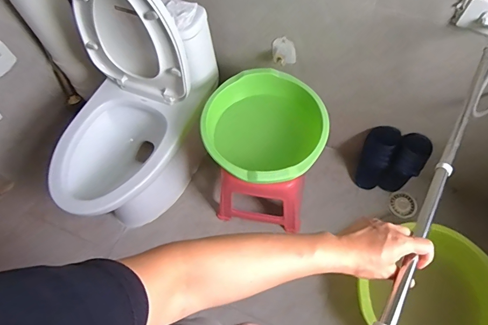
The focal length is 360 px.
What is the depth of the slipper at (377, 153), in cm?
140.6
